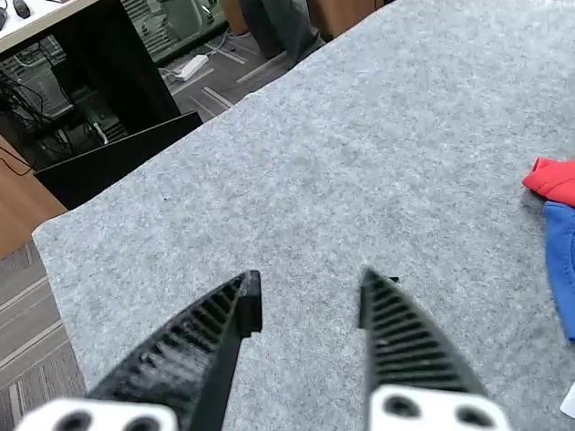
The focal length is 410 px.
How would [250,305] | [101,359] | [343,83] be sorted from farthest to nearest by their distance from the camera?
1. [343,83]
2. [101,359]
3. [250,305]

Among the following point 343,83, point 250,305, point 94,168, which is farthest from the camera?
point 94,168

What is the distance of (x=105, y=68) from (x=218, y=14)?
1.171 metres

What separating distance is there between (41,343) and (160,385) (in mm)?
1399

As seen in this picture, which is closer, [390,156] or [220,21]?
[390,156]

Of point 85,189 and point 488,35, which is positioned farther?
point 85,189

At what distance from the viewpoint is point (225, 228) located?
36.8cm

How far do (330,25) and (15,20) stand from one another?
116.9cm

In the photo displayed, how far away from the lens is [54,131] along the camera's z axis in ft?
6.029

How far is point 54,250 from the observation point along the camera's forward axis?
41.9 centimetres

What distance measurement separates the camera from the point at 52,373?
115.3 cm

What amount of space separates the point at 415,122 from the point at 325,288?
18.1 centimetres

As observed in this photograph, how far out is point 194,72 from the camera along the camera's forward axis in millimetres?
2206

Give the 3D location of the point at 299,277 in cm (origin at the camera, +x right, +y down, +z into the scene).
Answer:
(0.9, 4.8, 31.9)

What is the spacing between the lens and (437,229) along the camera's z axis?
0.312 m

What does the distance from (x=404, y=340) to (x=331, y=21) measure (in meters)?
1.815

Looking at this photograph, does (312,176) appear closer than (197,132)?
Yes

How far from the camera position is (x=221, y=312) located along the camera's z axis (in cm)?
10.9

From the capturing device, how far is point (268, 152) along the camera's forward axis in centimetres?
41.3

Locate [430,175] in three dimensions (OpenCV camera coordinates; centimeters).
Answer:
(11.7, -3.3, 34.3)

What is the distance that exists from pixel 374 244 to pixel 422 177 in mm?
74

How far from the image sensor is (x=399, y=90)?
1.356 ft

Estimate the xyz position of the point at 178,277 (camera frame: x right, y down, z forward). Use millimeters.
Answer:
(-93, 52, 350)
